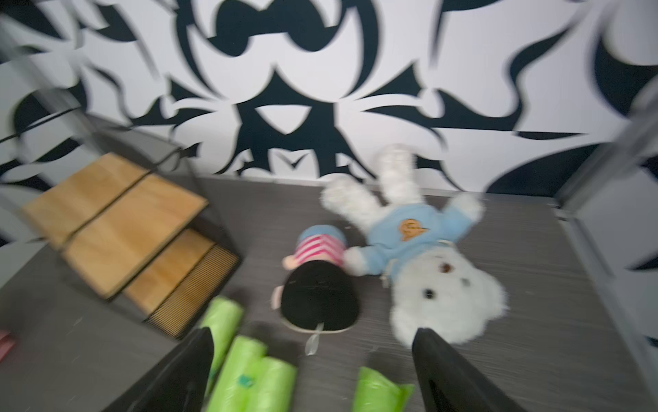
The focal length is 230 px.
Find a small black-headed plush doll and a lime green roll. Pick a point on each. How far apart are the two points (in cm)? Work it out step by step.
Small black-headed plush doll: pixel (316, 302), depth: about 30.0 cm
Lime green roll: pixel (270, 397), depth: about 28.4 cm
Gap in the image plane: about 11.6 cm
Depth gap = 30.0 - 28.4 = 1.6 cm
Straight-line distance = sqrt(gap in the image plane^2 + depth gap^2) = sqrt(11.6^2 + 1.6^2) = 11.7 cm
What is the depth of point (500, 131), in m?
0.413
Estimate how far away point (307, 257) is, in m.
0.372
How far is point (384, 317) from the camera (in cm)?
36.1
